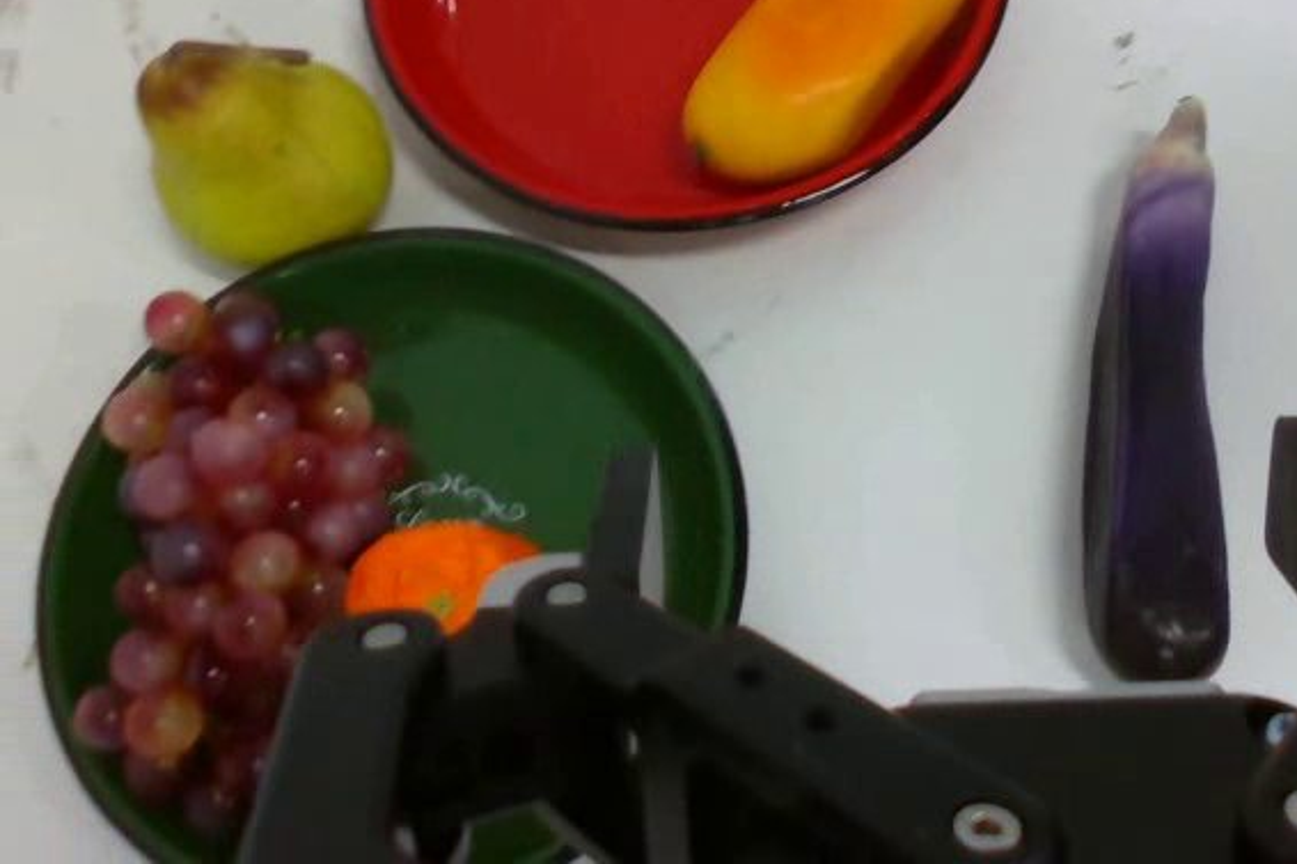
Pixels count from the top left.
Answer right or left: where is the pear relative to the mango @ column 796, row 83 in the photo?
left

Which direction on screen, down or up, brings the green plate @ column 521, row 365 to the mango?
up

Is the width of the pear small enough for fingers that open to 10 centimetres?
yes

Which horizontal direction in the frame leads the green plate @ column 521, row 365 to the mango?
right

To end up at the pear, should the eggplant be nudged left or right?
left

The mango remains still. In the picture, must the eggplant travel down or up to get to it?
up

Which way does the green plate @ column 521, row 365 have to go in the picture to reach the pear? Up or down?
up

